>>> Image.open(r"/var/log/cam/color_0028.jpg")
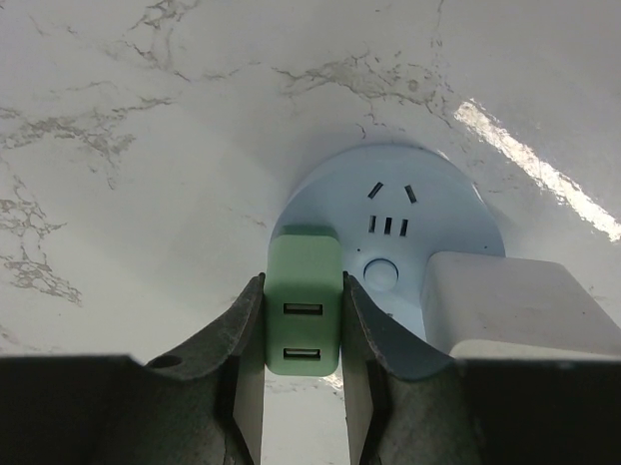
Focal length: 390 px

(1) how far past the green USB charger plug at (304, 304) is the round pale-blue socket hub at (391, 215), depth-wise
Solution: 1.0 in
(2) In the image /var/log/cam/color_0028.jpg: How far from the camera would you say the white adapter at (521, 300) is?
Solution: 5.3 in
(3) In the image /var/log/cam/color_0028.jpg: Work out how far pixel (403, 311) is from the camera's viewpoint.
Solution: 6.6 in
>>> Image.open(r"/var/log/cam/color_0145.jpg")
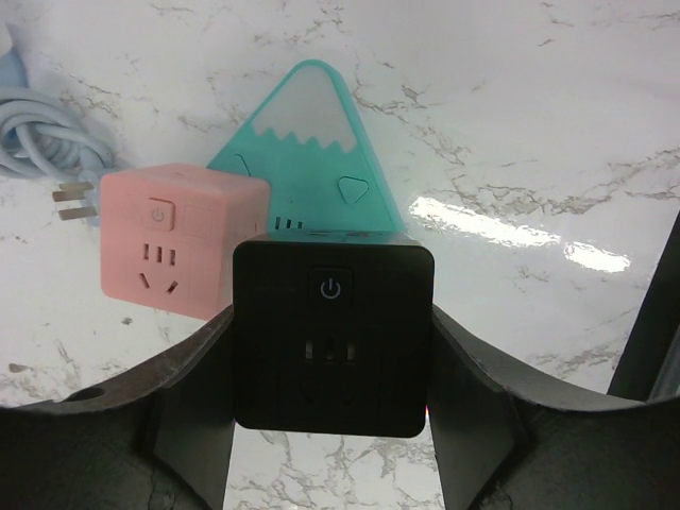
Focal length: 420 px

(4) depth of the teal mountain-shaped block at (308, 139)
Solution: 8.5 in
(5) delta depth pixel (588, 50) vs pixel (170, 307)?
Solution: 2.0 in
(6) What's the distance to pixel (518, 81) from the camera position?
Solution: 9.7 in
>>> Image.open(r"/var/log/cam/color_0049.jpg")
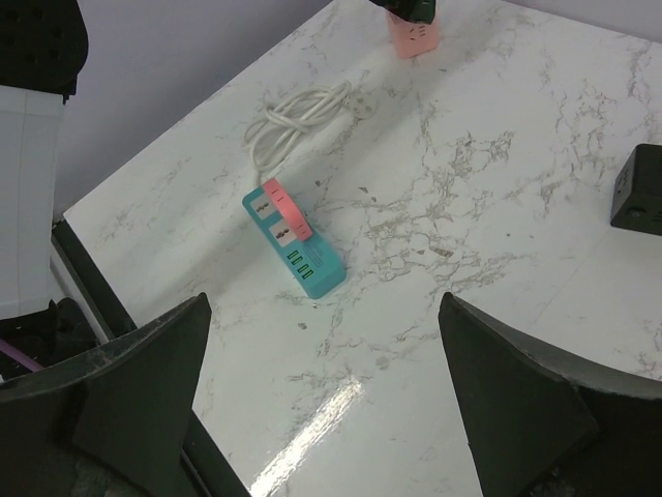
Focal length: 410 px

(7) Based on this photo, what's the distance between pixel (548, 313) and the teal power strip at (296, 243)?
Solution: 10.2 in
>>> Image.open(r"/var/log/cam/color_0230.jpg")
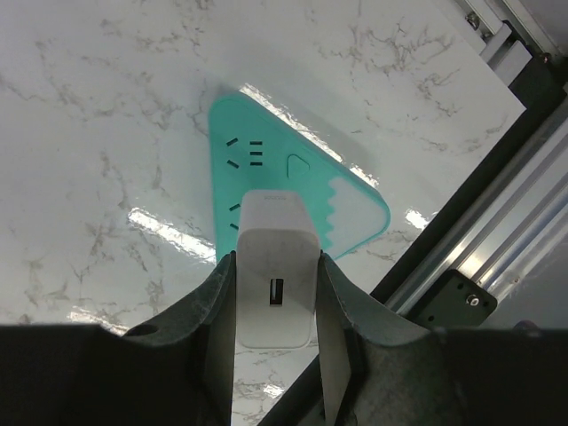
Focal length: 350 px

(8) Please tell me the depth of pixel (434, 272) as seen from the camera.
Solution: 12.4 in
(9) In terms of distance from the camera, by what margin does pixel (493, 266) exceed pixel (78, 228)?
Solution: 3.2 in
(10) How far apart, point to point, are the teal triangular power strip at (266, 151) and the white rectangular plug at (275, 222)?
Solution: 3.3 in
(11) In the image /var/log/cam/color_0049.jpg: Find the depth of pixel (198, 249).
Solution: 20.3 in
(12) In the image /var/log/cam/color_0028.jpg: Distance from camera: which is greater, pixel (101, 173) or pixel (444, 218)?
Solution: pixel (101, 173)
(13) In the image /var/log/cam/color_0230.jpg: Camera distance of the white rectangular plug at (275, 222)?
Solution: 5.4 in
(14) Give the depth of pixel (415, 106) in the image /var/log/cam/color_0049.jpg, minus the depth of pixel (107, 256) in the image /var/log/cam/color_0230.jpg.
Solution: 11.7 in
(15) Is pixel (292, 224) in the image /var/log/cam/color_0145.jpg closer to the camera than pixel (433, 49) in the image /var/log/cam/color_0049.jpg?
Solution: yes
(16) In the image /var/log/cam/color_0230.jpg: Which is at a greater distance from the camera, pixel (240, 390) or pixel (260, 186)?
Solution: pixel (240, 390)
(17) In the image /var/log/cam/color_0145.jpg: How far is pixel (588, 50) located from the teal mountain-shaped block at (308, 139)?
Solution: 6.8 in
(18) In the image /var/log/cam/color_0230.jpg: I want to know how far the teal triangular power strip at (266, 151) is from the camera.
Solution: 8.3 in
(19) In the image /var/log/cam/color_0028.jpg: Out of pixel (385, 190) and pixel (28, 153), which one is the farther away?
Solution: pixel (28, 153)
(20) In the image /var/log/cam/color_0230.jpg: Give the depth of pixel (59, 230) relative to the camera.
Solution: 9.4 in
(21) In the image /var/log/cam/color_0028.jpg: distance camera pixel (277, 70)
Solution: 6.6 in
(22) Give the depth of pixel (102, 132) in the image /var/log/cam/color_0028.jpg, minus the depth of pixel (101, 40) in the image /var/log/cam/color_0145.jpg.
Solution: -3.1 in
